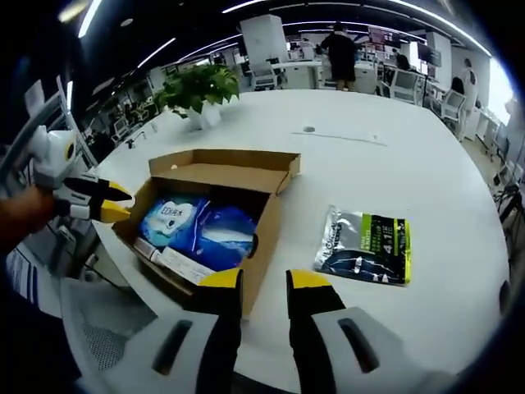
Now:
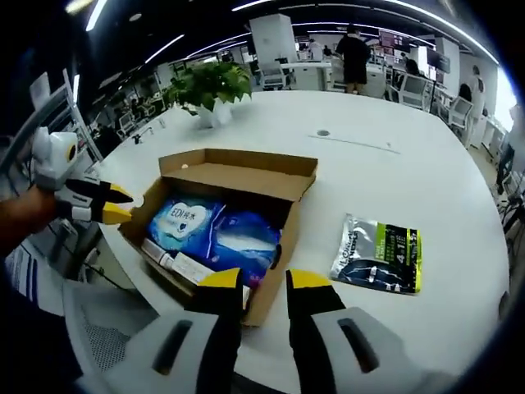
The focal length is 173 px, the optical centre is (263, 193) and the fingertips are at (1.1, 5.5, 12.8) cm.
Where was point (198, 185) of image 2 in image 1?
[186, 183]
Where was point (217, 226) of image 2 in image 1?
[202, 222]
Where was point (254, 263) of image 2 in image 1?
[235, 253]
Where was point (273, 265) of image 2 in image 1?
[250, 254]
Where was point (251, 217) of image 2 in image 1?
[234, 212]
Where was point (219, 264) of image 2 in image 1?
[203, 256]
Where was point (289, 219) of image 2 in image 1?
[266, 211]
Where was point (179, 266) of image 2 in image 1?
[166, 259]
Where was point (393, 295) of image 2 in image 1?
[381, 286]
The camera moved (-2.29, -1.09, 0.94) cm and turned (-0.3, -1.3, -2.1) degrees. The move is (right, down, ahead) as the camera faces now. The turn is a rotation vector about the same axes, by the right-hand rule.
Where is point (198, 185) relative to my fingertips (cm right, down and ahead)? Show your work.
In image 1: (186, 183)
Lens distortion: small
With the camera's turn undone = (186, 183) rotated by (0.3, 1.3, 2.1) degrees = (191, 179)
Shift in x = 191 - 198 = -7 px, too small to triangulate
Depth by eye: about 28.6 cm
Right of the camera: about -11.1 cm
Down from the camera: about -1.5 cm
From the fingertips = (right, down, depth) - fingertips = (-11.1, -1.5, 28.6) - (1.1, 5.5, 12.8) = (-12.2, -7.0, 15.8) cm
Between the fingers? no
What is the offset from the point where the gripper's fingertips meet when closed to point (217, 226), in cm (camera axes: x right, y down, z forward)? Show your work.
In image 1: (202, 222)
Lens distortion: too large to triangulate
Depth by eye: about 25.8 cm
Right of the camera: about -7.1 cm
Down from the camera: about 5.0 cm
From the fingertips = (right, down, depth) - fingertips = (-7.1, 5.0, 25.8) - (1.1, 5.5, 12.8) = (-8.2, -0.5, 13.0) cm
Between the fingers? no
